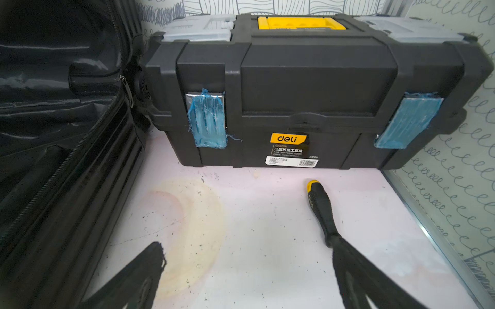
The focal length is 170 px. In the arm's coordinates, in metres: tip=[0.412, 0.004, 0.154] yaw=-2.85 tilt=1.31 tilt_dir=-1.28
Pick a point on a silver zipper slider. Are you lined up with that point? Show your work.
Silver zipper slider: pixel (122, 78)
Going straight down, the gripper lands at: (244, 305)
Error right in the picture ~ -0.179 m
Error up in the picture ~ 0.214 m
Picture right, in the arm's axes = (cos(yaw), sin(yaw)) = (cos(-2.85), sin(-2.85)) = (-0.958, -0.287)
Picture up, in the arm's axes = (-sin(yaw), cos(yaw)) = (0.287, -0.958)
Move = error right * picture right + error up * picture up = -0.179 * (-0.958, -0.287) + 0.214 * (0.287, -0.958) = (0.233, -0.154) m
Goal = tip + move = (0.412, 0.004) + (0.233, -0.154) = (0.645, -0.150) m
Length of the move = sqrt(0.233**2 + (-0.154)**2) = 0.279 m
Lined up (within 0.02 m)? 0.279 >= 0.02, so no
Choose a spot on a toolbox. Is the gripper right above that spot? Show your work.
Toolbox: pixel (358, 87)
Going straight down, the gripper lands at: (244, 305)
Error right in the picture ~ 0.122 m
Error up in the picture ~ 0.148 m
Picture right, in the arm's axes = (cos(yaw), sin(yaw)) = (cos(-2.85), sin(-2.85)) = (-0.958, -0.287)
Picture up, in the arm's axes = (-sin(yaw), cos(yaw)) = (0.287, -0.958)
Move = error right * picture right + error up * picture up = 0.122 * (-0.958, -0.287) + 0.148 * (0.287, -0.958) = (-0.074, -0.177) m
Goal = tip + move = (0.412, 0.004) + (-0.074, -0.177) = (0.338, -0.173) m
Length of the move = sqrt((-0.074)**2 + (-0.177)**2) = 0.192 m
Lined up (within 0.02 m)? 0.192 >= 0.02, so no
